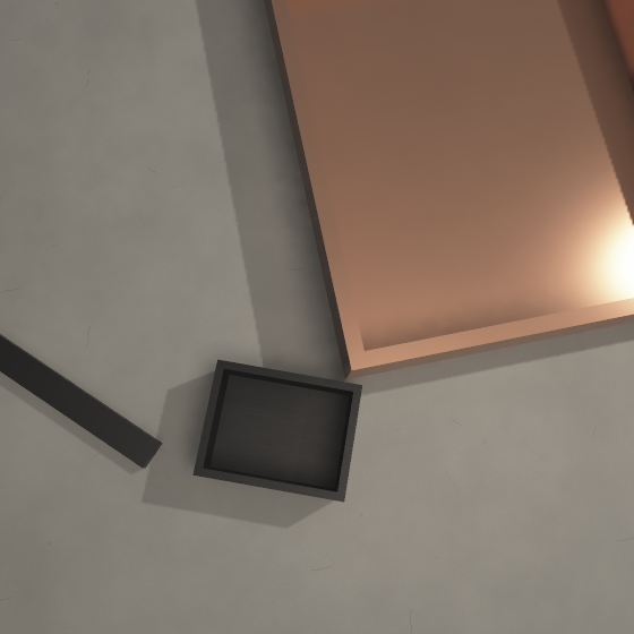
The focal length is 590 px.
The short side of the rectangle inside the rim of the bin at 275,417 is 46 millimeters.
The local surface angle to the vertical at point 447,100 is 90 deg.
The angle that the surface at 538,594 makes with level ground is 0 deg.
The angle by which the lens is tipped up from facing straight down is 13 deg.
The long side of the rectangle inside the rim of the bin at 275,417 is 62 millimeters.
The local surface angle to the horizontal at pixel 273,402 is 0 deg.
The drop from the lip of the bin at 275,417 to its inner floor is 23 millimeters.
